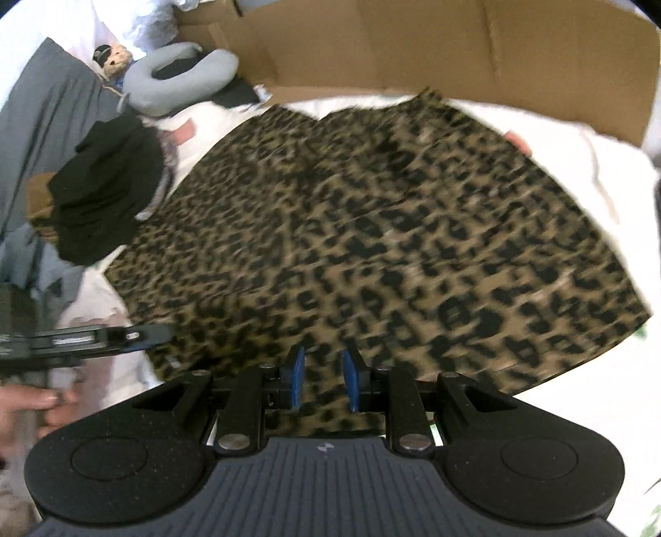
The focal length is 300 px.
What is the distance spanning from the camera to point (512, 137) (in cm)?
29.8

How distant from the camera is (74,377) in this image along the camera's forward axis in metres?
0.305

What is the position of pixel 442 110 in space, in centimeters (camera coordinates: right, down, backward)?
(15.8, -21.6, -34.1)

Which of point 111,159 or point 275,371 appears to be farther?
point 111,159

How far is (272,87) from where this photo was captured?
650 millimetres

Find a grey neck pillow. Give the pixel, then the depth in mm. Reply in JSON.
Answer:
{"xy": [182, 79], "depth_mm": 515}

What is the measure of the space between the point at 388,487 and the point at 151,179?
0.540 metres

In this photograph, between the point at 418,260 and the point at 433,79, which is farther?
the point at 433,79

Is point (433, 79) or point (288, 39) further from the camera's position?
point (288, 39)

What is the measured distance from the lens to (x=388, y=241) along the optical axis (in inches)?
10.40

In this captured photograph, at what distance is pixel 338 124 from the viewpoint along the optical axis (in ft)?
1.223

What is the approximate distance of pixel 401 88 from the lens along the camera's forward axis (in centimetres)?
45.5

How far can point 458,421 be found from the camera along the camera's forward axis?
0.062 meters

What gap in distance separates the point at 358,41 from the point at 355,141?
0.844 feet

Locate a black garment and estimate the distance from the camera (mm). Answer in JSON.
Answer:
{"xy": [108, 190], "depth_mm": 401}

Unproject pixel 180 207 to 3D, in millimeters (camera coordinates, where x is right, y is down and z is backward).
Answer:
(-221, -100, -424)

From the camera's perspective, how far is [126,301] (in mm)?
357

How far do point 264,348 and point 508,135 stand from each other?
37.4 centimetres

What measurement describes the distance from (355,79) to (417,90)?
0.445 ft
